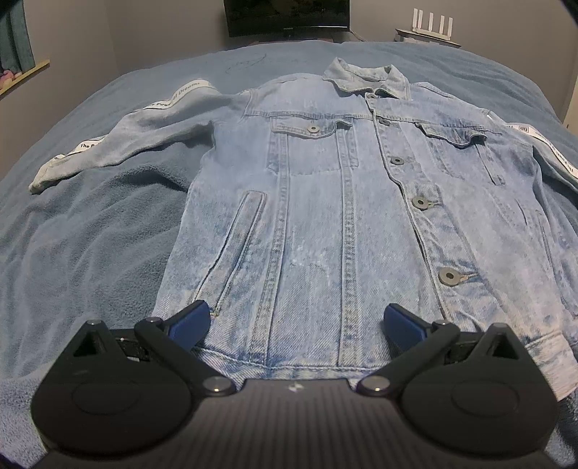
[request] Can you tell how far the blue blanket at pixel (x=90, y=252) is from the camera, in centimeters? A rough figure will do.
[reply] 25 centimeters
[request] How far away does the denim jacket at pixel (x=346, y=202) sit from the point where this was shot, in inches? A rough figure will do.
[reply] 11 inches
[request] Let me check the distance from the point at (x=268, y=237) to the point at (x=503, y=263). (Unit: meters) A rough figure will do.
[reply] 0.22 meters
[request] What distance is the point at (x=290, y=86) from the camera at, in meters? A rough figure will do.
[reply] 0.49 meters
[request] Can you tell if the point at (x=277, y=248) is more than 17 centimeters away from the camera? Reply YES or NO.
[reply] YES
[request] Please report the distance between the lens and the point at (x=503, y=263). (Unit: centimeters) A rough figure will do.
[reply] 19 centimeters
